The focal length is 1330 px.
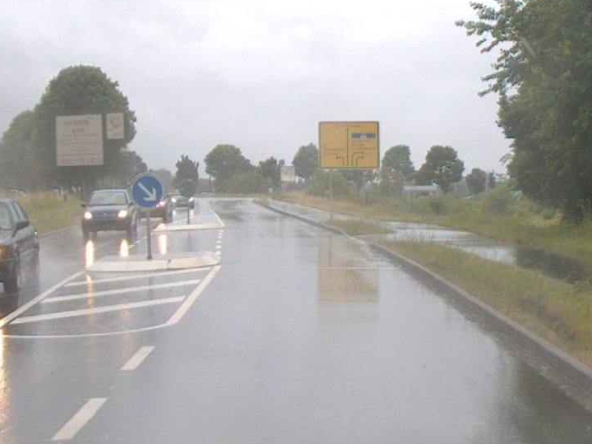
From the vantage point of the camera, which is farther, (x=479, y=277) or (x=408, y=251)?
(x=408, y=251)

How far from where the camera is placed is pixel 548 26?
35.7 meters

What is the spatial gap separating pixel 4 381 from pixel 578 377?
1179 cm

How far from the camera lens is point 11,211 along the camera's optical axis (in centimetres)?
2236

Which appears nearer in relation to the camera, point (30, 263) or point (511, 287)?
point (511, 287)

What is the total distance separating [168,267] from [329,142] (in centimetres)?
5450

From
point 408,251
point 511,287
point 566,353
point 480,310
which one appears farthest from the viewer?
point 408,251

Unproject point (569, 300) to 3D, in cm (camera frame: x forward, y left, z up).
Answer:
(1461, -303, -83)

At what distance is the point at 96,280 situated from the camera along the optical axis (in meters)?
21.7

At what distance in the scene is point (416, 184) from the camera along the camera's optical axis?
7858 centimetres

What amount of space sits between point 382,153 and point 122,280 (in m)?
54.7

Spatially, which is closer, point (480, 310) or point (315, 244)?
point (480, 310)

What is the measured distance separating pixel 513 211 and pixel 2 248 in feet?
86.4

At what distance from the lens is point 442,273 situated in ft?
67.9

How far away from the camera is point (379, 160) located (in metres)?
78.7

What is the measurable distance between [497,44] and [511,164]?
20509 mm

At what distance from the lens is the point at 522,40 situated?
37.1m

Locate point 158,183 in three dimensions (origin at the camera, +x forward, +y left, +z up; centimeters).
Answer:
(2493, 256, 68)

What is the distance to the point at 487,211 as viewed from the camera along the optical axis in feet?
145

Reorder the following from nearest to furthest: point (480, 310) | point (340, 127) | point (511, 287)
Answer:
point (480, 310), point (511, 287), point (340, 127)

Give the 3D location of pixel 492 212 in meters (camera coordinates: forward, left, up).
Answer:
(44.38, -6.63, 0.31)

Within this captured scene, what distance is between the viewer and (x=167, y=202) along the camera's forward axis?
81.7 ft

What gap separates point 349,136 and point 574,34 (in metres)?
44.8
